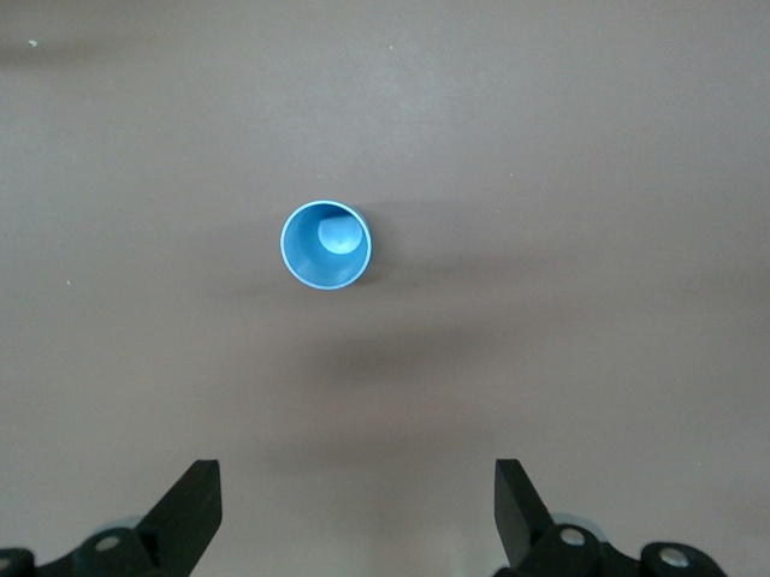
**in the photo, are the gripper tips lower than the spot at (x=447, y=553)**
No.

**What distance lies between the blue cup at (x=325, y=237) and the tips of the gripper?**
0.370m, roughly.

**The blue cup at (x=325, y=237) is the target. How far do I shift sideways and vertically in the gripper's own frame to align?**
The gripper should go 0.059m left and 0.093m up.

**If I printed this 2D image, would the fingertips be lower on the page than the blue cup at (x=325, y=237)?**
Yes.

